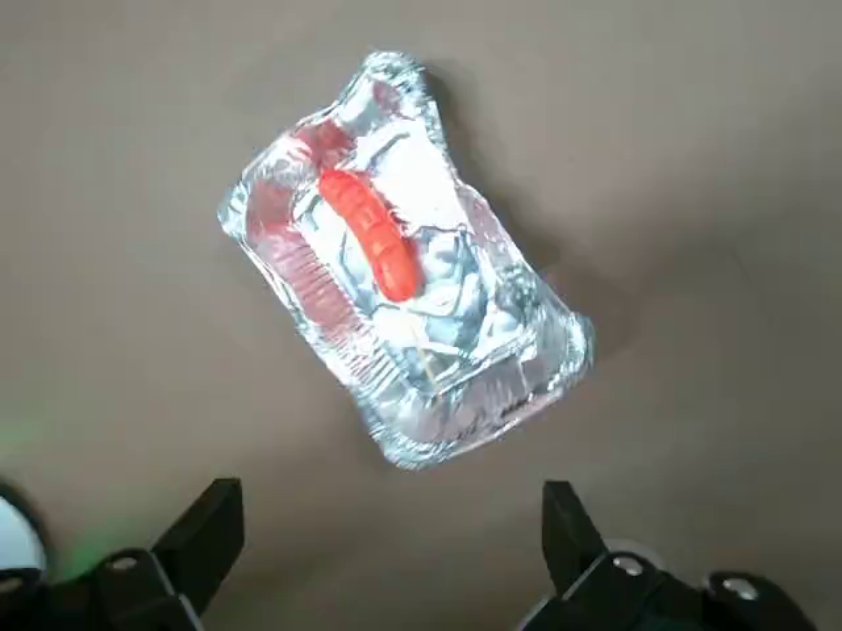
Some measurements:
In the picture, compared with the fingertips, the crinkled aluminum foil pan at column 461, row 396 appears higher.
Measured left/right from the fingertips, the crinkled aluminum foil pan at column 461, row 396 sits 3 centimeters to the right.
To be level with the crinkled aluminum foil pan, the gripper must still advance 19 centimeters.
